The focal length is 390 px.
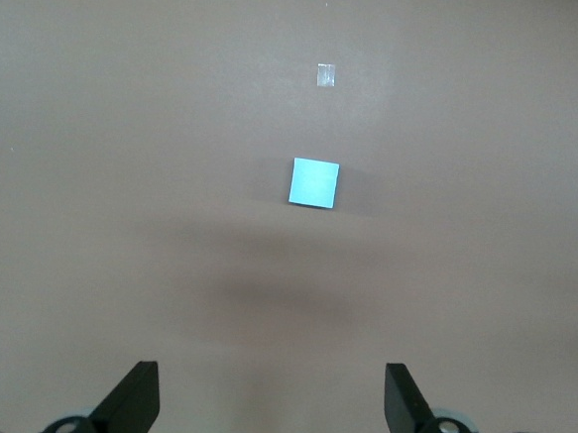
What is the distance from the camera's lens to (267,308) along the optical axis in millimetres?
618

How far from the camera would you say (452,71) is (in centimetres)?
54.6

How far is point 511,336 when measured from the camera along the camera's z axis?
0.614m

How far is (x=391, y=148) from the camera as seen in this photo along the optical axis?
0.568 metres

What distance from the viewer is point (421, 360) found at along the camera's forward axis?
0.626 meters

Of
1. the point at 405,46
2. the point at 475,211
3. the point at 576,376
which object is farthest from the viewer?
the point at 576,376

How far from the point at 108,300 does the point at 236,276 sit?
8.42 inches

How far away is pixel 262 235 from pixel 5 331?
46.1 cm

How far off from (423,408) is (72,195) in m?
0.615

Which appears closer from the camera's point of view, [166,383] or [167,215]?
[167,215]

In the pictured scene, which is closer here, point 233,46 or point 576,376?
point 233,46

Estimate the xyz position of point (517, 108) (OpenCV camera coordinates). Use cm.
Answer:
(33.2, -15.7, 55.1)

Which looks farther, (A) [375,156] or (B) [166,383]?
(B) [166,383]

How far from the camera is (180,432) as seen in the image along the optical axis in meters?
0.665

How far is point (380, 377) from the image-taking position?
0.633 meters

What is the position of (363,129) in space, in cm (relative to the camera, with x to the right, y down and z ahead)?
(10.9, -12.8, 56.4)

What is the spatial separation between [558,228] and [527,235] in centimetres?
4.8

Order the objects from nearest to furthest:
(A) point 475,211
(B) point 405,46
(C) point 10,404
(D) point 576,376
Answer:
(B) point 405,46 → (A) point 475,211 → (D) point 576,376 → (C) point 10,404

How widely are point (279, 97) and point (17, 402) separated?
0.680 meters

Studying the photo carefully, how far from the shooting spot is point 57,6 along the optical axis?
1.796 feet

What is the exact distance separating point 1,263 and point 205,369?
369 mm

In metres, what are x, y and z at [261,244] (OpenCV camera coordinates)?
(-0.043, 0.043, 0.600)

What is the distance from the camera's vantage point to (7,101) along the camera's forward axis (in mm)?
573
